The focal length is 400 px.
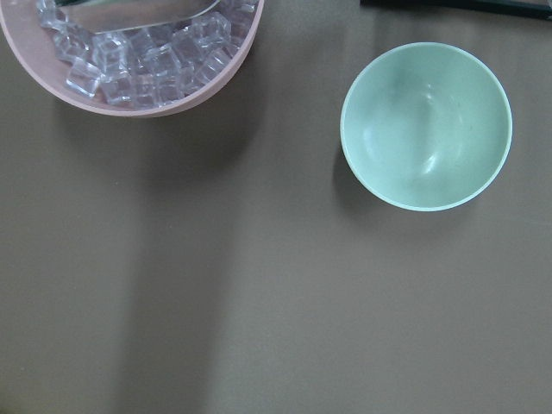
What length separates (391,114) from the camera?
14.41 inches

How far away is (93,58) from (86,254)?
178mm

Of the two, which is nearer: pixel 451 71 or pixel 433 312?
pixel 451 71

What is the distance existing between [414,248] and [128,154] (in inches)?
11.17

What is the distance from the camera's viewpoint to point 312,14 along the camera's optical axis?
376 millimetres

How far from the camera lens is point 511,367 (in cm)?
36.5

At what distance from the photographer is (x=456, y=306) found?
36.8 cm

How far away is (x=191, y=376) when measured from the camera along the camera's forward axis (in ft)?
1.23

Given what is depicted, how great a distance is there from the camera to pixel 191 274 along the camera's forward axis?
0.38 m

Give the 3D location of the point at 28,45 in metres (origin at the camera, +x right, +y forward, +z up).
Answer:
(-0.192, 0.307, 0.124)

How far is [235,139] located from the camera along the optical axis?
37.7 cm

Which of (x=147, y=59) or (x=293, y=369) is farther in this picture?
(x=293, y=369)

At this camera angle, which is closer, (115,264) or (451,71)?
(451,71)

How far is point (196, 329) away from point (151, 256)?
0.08 meters

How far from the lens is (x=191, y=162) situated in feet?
1.24

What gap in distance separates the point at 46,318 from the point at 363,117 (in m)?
0.35

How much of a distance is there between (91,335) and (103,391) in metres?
0.05

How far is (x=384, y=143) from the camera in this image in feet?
1.20

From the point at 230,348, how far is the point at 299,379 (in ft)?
0.23

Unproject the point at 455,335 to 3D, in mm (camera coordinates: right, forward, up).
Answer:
(165, 368, -119)

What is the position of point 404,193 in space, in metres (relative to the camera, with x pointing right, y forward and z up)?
(0.109, 0.344, 0.010)
